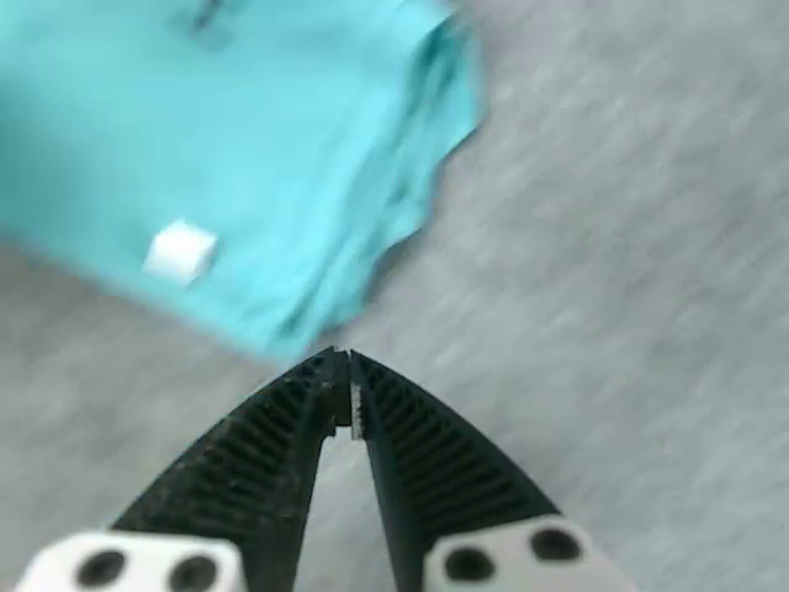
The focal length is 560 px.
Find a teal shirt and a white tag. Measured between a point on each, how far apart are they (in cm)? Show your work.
Teal shirt: at (222, 135), depth ≈ 20.6 cm
White tag: at (180, 250), depth ≈ 21.6 cm
Gap in the image plane ≈ 4.6 cm
Depth gap = 21.6 − 20.6 = 1.0 cm
Distance = √(gap in the image plane² + depth gap²) = √(4.6² + 1.0²) = 4.7 cm
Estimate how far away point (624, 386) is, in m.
0.248
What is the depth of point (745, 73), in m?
0.216
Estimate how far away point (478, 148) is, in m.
0.215
